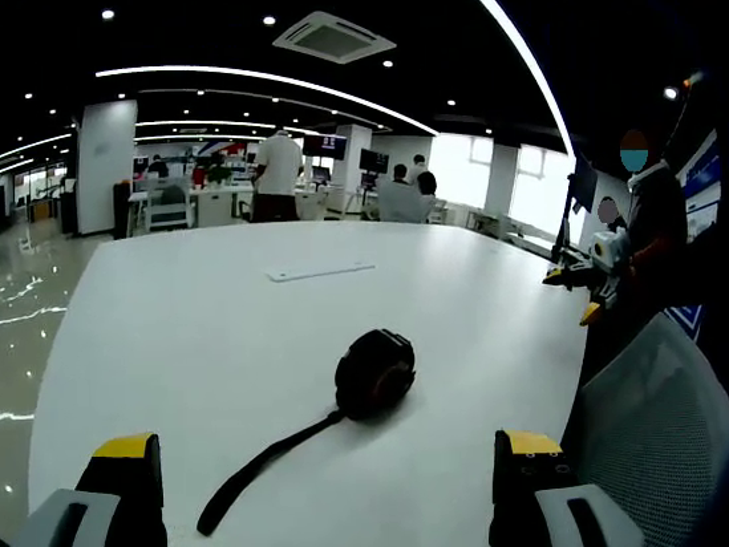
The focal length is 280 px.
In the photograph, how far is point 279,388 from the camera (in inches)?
11.17

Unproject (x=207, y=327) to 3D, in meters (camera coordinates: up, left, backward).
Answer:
(-0.076, 0.231, -0.364)

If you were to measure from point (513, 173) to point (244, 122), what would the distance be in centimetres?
611.0

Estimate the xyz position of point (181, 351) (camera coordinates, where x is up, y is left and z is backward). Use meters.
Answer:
(-0.098, 0.240, -0.302)

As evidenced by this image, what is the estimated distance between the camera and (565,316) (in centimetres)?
61.7

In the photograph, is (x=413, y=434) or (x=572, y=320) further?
(x=572, y=320)

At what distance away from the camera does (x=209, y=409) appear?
9.09 inches

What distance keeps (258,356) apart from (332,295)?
0.226 meters

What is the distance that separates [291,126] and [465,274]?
22.690 ft

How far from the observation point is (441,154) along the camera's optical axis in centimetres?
626.9

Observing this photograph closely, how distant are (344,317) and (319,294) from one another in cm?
9.5

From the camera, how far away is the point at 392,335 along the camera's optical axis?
273 mm

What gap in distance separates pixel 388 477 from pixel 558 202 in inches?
231.64

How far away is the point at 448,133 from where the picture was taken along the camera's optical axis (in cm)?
598.1

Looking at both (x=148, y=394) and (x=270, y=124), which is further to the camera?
(x=270, y=124)

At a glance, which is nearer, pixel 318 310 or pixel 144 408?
pixel 144 408

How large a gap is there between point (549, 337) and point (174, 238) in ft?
3.546

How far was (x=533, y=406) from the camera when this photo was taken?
0.984ft

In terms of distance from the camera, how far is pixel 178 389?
24.3 cm

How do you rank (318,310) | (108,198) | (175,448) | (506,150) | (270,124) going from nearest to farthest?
(175,448), (318,310), (108,198), (506,150), (270,124)

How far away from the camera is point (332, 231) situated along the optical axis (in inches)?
41.18

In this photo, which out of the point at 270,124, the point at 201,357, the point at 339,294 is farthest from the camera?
the point at 270,124

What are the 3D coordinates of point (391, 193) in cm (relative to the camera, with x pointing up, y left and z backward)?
(60.6, -20.4, -206.0)
